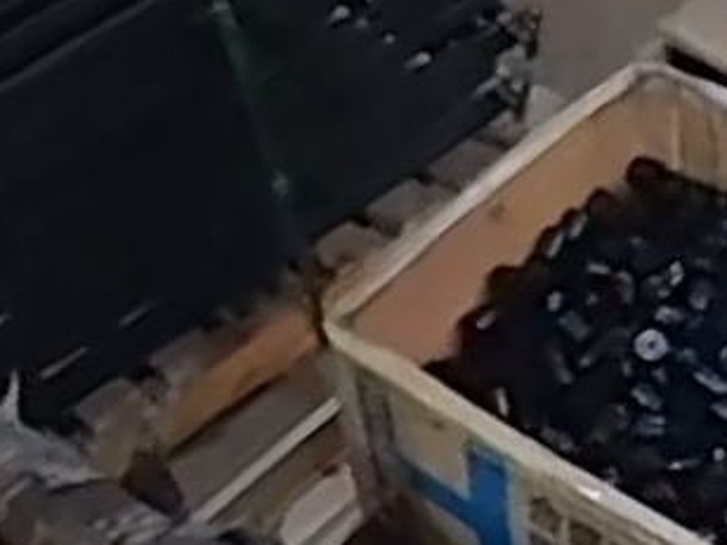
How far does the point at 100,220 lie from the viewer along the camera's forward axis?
7.141 ft

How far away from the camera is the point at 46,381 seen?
6.957ft

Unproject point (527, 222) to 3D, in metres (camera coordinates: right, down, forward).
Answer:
(0.118, -0.036, 1.174)

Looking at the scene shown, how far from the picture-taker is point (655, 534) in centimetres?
88.2

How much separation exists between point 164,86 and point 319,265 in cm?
39.3

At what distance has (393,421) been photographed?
3.315 feet

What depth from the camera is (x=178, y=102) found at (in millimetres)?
2028

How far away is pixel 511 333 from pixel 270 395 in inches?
40.27

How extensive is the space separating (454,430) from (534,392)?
7.15 inches

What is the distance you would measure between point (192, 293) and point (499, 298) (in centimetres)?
107.8

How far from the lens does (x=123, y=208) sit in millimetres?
2147

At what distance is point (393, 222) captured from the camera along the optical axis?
7.551 feet

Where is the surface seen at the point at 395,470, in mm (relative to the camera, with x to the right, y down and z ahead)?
(21, 128, 1061)

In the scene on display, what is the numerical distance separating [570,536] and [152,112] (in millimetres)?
1226

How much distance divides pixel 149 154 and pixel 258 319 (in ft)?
0.826

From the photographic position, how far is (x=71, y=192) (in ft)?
7.142

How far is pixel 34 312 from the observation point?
7.351 ft

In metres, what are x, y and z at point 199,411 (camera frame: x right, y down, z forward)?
(-0.211, 0.181, 2.150)
